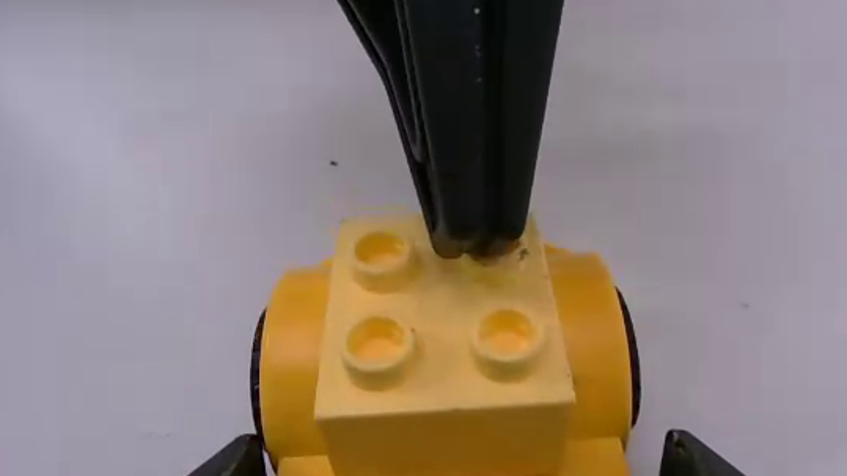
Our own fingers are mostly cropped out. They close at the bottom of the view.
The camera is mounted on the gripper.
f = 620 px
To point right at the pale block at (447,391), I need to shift 0.2 centimetres to the left and 2.5 centimetres up.
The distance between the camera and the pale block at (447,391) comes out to 7.3 centimetres.
